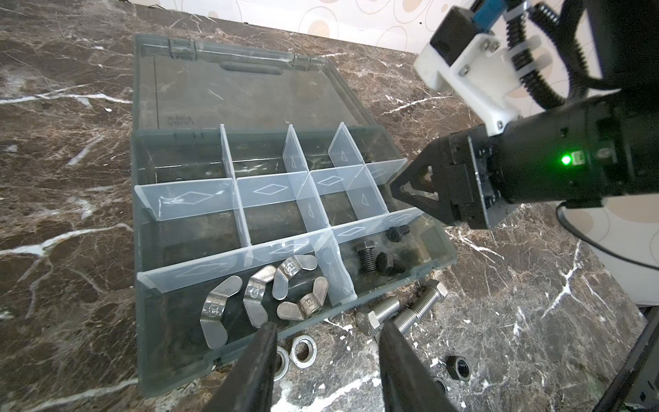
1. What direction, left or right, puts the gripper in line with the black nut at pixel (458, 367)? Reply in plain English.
Right, no doubt.
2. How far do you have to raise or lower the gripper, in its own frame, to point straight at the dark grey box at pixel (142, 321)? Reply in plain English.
The gripper's vertical error to the dark grey box at pixel (142, 321), expressed in its own frame, is 0.044 meters down.
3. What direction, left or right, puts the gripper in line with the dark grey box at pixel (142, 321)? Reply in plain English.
Left, no doubt.
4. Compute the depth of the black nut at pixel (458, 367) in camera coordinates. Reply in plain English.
Roughly 0.252 meters.
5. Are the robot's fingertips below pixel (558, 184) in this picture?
Yes.
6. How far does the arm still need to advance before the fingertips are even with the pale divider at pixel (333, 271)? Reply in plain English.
0.111 meters.
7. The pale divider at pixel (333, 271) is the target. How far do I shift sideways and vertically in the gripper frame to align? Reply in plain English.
The alignment correction needed for the pale divider at pixel (333, 271) in the tool frame is 0.008 meters right and 0.066 meters down.
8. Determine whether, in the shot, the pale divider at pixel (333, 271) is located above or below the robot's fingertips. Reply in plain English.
The pale divider at pixel (333, 271) appears above the robot's fingertips in the shot.
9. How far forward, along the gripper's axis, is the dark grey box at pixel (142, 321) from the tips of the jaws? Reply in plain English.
The dark grey box at pixel (142, 321) is 0.043 meters ahead.
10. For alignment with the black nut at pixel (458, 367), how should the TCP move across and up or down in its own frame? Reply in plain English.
Aligning the claw with the black nut at pixel (458, 367) in the end effector's frame takes 0.145 meters right and 0.173 meters down.
